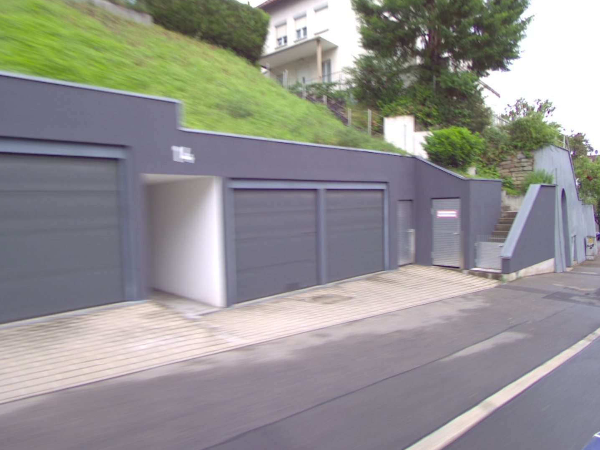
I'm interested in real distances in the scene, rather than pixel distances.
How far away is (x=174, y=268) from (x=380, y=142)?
6805 millimetres

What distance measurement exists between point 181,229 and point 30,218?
3.46 meters

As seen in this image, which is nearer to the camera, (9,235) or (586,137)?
(9,235)

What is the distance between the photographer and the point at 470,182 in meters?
11.7

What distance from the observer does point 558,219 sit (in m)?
13.9

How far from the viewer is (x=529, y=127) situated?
569 inches

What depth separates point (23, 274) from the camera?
5.55 m

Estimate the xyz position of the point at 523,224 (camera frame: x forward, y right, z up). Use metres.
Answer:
(11.71, 6.08, 0.02)

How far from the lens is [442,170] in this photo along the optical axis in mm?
12328

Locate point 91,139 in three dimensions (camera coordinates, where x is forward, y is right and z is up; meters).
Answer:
(6.08, -3.15, 1.24)

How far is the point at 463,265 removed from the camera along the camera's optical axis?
1206 centimetres

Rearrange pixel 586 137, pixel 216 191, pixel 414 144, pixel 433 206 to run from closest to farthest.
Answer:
pixel 216 191 → pixel 433 206 → pixel 414 144 → pixel 586 137

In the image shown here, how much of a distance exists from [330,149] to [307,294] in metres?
3.44

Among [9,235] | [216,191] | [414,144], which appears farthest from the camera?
[414,144]

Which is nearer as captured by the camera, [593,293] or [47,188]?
[47,188]

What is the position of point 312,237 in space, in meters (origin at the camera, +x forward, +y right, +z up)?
(9.81, 0.29, -0.27)

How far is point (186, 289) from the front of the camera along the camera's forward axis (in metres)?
8.89

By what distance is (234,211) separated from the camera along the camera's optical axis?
815 centimetres

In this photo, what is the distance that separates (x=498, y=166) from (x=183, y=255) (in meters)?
11.6

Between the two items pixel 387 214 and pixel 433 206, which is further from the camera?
pixel 433 206

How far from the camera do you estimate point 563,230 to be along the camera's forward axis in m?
14.7

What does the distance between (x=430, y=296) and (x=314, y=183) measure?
11.3ft

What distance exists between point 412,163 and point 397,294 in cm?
531
